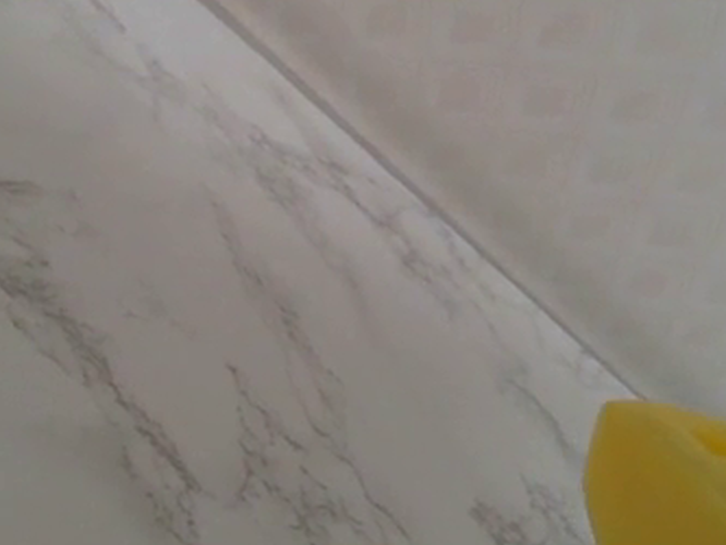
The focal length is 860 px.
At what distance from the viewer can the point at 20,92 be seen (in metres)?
0.324

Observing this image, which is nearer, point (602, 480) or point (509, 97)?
point (602, 480)

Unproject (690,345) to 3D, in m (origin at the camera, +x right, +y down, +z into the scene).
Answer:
(0.223, 0.048, 0.628)

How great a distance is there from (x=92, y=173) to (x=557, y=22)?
10.26 inches

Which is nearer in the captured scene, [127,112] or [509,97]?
[127,112]

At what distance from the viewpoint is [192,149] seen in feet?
1.273

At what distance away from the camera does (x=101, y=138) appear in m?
0.348

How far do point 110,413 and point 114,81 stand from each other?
0.151 metres

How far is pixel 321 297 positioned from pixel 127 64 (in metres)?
0.143

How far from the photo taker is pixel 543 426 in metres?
0.521

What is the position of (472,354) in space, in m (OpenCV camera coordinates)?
(0.059, 0.044, 0.495)

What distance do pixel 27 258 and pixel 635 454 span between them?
0.257 m

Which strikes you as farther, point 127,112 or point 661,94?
point 661,94

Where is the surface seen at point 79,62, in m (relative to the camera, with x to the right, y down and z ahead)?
(-0.124, -0.091, 0.354)

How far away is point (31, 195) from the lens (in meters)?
0.310

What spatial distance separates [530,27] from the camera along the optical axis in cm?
46.1

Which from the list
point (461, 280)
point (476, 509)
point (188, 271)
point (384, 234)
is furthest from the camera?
point (461, 280)

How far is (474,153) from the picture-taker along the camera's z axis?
0.533m

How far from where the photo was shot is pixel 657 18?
17.54 inches

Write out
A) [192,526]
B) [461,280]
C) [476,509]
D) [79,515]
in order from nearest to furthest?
[79,515] < [192,526] < [476,509] < [461,280]

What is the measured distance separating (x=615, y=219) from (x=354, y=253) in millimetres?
193

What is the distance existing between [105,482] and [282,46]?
0.916 ft

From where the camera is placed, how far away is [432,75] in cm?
49.4
